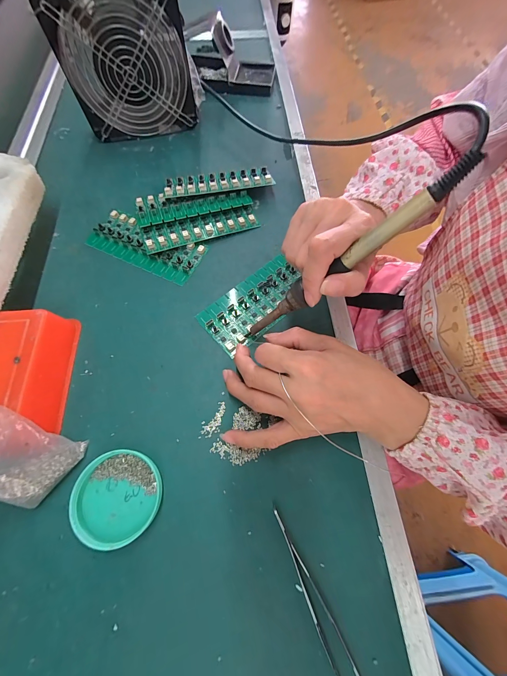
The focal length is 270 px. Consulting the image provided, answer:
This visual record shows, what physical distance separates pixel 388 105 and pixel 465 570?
236.2cm

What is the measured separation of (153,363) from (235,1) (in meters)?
1.070

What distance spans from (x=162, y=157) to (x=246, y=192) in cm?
14.9

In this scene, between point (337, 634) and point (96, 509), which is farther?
point (96, 509)

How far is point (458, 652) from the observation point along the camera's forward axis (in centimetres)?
46.6

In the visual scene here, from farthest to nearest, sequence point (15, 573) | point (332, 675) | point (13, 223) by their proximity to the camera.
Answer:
point (13, 223)
point (15, 573)
point (332, 675)

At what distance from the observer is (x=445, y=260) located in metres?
0.259

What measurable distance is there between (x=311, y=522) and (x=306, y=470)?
0.037 m

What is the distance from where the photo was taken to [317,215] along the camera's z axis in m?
0.215

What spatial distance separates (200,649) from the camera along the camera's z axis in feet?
0.613

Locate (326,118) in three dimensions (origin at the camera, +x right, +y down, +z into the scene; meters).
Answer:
(0.465, -1.385, 1.733)

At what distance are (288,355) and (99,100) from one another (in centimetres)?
42.3

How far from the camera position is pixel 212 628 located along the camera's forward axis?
0.631 feet

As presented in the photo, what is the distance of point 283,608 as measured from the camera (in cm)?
19.7

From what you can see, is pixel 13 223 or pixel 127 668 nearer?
pixel 127 668

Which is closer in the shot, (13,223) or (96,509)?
(96,509)

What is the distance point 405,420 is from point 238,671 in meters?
0.205

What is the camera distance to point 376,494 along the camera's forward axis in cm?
22.5

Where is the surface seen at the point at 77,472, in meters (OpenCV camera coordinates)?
(-0.149, 0.114, 0.232)

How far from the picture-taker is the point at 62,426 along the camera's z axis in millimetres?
247

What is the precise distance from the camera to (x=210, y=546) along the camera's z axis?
210 mm

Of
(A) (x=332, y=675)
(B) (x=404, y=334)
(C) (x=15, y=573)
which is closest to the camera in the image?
(A) (x=332, y=675)

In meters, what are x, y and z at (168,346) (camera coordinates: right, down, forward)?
(-0.086, 0.009, 0.278)
